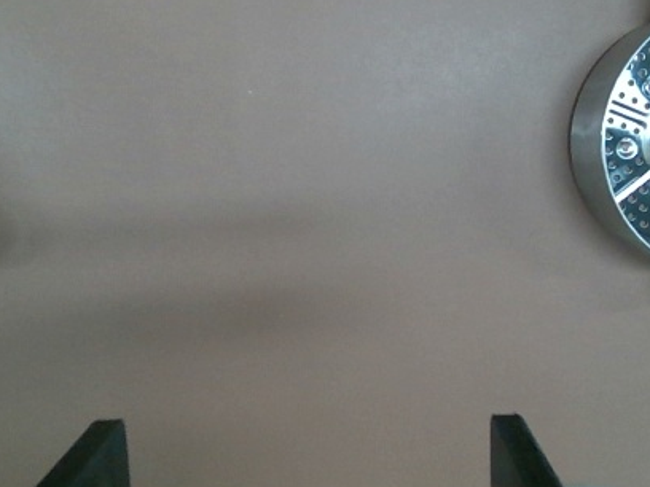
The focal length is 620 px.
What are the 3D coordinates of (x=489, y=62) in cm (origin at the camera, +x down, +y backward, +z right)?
(-16.8, -55.6, 15.3)

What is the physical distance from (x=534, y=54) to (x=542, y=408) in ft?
1.14

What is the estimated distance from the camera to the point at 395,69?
22.10 inches

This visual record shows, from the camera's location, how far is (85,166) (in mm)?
592

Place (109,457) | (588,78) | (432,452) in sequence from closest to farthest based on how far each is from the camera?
(109,457) < (588,78) < (432,452)

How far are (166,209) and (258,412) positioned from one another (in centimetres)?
22.3

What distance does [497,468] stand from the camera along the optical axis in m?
0.14

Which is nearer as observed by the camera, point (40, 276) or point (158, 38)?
point (158, 38)

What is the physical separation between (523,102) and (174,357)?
420 millimetres

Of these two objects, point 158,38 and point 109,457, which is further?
point 158,38

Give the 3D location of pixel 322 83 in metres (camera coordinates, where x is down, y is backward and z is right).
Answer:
(-0.149, -0.567, -0.002)

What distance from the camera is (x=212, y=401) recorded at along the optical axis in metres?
0.64

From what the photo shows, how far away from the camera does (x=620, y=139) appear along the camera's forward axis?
0.56 m

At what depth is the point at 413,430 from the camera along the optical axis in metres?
0.63

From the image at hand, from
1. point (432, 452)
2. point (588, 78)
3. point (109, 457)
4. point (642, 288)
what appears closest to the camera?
point (109, 457)

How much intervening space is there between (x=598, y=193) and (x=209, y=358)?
400 mm

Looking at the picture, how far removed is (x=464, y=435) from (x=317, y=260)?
234 mm

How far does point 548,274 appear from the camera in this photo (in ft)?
1.95

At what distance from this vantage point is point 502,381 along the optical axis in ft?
2.03

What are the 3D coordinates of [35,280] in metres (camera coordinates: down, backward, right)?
(0.036, -0.618, -0.282)

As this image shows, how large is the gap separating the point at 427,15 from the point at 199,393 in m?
0.43

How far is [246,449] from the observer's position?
643 millimetres

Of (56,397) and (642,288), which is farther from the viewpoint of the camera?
(56,397)
